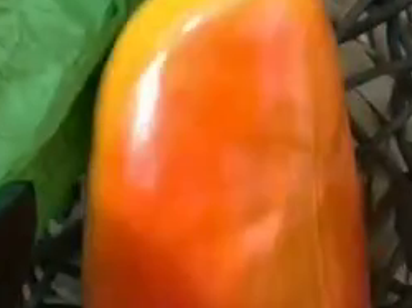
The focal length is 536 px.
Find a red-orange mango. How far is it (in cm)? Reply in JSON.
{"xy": [234, 173], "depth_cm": 9.9}
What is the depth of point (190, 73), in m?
0.099
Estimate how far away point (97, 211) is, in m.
0.107
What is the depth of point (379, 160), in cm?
15.7
